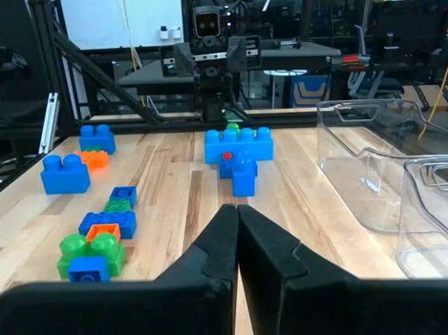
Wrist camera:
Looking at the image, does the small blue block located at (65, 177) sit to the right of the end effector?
No.
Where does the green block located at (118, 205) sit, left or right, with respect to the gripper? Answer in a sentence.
For alignment with the green block located at (118, 205), the direction of travel is left.
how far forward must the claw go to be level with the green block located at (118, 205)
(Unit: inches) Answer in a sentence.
Counting only the direction the gripper points, the green block located at (118, 205) is ahead of the jaw tips by 10.9 inches.
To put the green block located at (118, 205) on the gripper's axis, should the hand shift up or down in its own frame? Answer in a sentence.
For pointing at the green block located at (118, 205), the required vertical shift in gripper coordinates is down.
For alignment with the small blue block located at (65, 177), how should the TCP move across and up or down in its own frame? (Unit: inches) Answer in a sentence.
Aligning the claw with the small blue block located at (65, 177) in the tool frame takes 9.3 inches left and 5.3 inches down.
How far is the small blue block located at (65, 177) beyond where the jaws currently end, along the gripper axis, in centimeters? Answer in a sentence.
To be level with the small blue block located at (65, 177), the gripper must still advance 34.8 centimeters.
